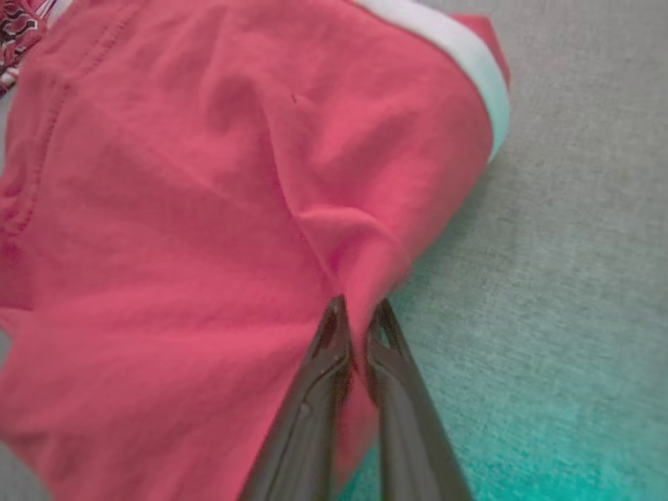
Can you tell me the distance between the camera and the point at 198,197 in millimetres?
103

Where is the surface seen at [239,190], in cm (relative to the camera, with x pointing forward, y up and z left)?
(10.2, 1.7, 2.7)

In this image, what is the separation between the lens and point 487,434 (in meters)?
0.081

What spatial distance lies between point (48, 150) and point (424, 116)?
0.402 feet

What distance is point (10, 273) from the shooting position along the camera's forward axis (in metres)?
0.118

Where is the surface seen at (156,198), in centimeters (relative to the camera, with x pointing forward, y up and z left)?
(10.7, 1.5, 5.3)

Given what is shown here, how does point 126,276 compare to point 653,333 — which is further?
point 126,276

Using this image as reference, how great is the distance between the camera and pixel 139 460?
0.285 feet

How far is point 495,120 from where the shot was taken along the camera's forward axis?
9.4 cm

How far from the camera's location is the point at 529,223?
0.346 feet

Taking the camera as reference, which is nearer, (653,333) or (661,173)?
(653,333)

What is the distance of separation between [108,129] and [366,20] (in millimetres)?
84

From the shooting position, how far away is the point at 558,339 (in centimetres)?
8.7

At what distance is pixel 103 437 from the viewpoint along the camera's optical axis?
0.088m

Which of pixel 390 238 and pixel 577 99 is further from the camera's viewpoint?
pixel 577 99

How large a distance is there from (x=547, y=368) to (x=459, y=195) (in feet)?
0.168

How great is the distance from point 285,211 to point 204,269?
32 mm
